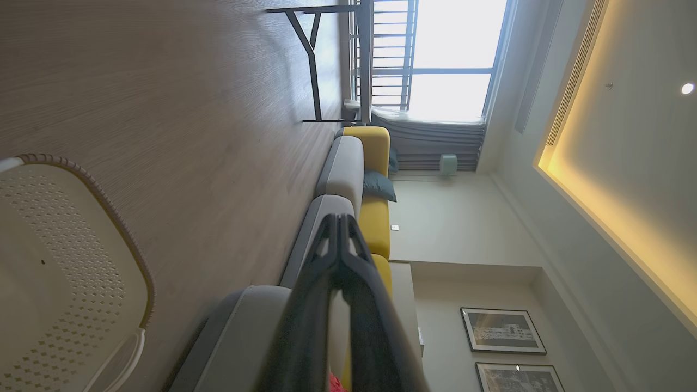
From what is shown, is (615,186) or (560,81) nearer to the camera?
(615,186)

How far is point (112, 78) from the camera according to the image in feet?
1.633

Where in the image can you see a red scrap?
(333, 384)

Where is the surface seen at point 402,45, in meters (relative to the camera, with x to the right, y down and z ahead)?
(0.690, -1.754, 3.285)

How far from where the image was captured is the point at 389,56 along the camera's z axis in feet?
11.046

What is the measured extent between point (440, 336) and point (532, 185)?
74.48 inches

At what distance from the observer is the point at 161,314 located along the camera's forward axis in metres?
0.624

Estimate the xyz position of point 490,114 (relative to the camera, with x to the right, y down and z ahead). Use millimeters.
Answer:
(1794, -903, 3299)

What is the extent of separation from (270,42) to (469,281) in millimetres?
2542

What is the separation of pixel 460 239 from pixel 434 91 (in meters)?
1.969

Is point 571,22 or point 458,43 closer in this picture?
point 571,22

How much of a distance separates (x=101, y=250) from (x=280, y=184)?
102.4 centimetres

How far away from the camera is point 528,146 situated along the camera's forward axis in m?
2.938

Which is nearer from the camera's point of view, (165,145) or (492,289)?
(165,145)

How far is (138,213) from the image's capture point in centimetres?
56.2

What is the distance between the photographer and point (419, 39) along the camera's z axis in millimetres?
3221

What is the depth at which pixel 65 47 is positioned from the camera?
0.410 metres

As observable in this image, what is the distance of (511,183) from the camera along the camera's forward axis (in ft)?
10.614
